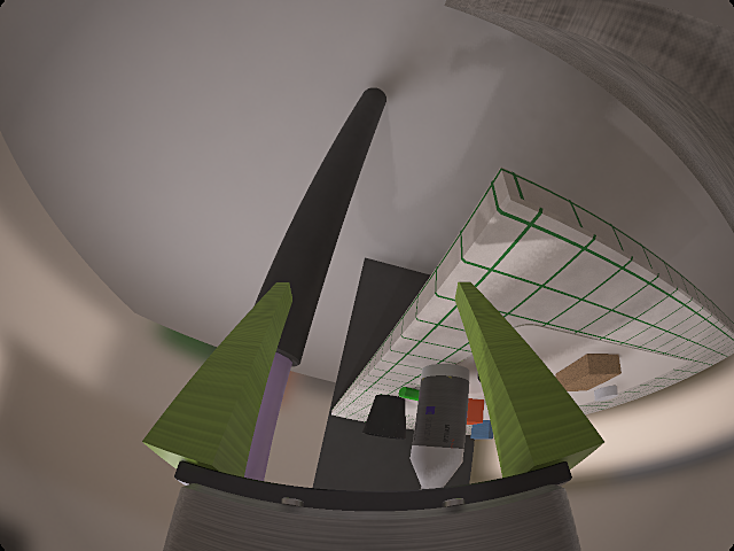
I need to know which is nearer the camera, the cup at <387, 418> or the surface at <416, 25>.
The cup at <387, 418>
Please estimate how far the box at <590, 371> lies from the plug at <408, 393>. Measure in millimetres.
Approximately 285 millimetres
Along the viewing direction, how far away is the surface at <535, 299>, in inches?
Approximately 7.3 inches
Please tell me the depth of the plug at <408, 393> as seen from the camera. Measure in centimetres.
Approximately 43.8 centimetres
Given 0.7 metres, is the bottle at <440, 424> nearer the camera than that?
Yes
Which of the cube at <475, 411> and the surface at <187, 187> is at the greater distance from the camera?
The surface at <187, 187>
